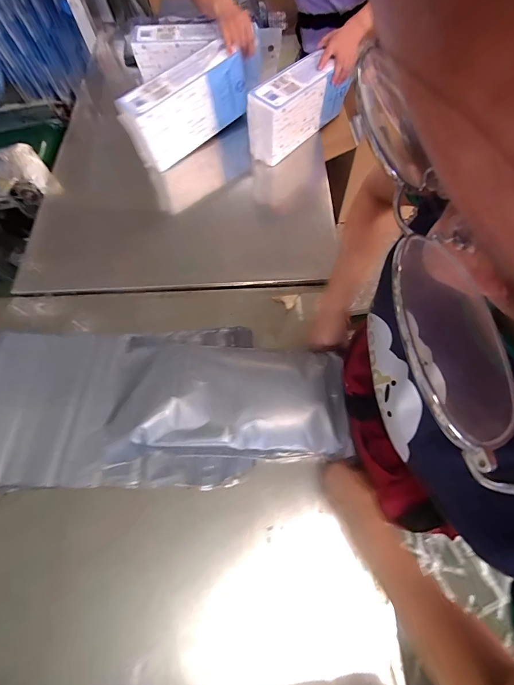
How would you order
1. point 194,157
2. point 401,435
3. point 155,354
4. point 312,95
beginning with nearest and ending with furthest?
point 401,435 → point 155,354 → point 312,95 → point 194,157

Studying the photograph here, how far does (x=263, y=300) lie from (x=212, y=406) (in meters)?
0.279

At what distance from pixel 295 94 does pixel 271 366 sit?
0.621 m

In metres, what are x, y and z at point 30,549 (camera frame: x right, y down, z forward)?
(-0.453, 0.410, 0.784)

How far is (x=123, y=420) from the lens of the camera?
0.543 meters

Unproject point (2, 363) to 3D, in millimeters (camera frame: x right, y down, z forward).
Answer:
(-463, 31, 672)

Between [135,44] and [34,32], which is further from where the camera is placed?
[34,32]

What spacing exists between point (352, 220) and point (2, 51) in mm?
1645

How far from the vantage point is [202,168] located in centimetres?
91.9

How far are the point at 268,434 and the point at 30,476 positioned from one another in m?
0.386

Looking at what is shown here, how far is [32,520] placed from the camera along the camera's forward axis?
81.7 cm

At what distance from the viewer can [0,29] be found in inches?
46.57

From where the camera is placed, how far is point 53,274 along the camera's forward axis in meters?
0.740

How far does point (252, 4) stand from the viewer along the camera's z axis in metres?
0.961

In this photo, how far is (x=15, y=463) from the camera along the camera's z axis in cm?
59.9

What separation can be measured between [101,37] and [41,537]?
151.7cm

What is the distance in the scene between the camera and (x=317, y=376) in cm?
55.7

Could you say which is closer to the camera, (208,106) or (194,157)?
(208,106)

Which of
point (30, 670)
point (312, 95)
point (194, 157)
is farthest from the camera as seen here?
point (194, 157)

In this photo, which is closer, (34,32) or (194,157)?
(194,157)

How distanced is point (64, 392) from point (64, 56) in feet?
4.924

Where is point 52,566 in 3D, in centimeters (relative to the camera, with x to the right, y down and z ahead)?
(-40.5, 44.2, 78.0)

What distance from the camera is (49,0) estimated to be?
1.148m
